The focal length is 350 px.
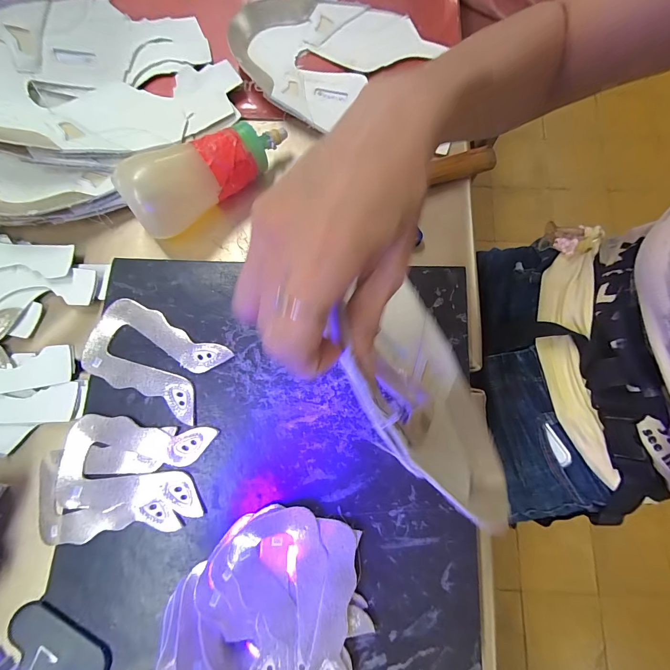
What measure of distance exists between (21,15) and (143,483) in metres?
0.430

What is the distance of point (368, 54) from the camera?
0.371 meters

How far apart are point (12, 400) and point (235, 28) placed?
42.0 centimetres

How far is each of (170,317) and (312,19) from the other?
1.195ft

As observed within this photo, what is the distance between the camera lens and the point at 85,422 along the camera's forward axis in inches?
10.50

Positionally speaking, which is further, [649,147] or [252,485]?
[649,147]

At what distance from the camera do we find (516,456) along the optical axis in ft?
1.190

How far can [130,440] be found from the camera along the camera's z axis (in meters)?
0.265

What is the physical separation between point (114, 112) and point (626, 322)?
19.52 inches

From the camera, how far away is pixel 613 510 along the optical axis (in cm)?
34.3

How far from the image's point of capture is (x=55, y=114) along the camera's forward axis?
1.064 feet

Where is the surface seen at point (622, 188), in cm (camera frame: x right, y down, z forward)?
(94.0, -48.0, 113.4)

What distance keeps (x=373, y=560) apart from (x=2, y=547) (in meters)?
0.295

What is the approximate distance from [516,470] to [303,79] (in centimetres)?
46.9

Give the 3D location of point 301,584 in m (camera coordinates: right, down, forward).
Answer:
(-0.023, 0.170, 0.236)

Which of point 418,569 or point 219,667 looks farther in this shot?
point 418,569

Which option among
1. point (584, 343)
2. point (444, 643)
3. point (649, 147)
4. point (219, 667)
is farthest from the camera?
point (649, 147)

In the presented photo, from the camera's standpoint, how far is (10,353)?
0.990 feet

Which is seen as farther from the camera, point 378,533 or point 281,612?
point 378,533

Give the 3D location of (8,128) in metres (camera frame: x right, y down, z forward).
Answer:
(-0.287, -0.182, 0.305)

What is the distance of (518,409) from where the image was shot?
362 millimetres

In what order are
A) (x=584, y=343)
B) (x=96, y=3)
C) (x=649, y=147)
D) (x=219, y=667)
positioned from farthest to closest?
(x=649, y=147)
(x=96, y=3)
(x=584, y=343)
(x=219, y=667)

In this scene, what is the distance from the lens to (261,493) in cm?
26.1
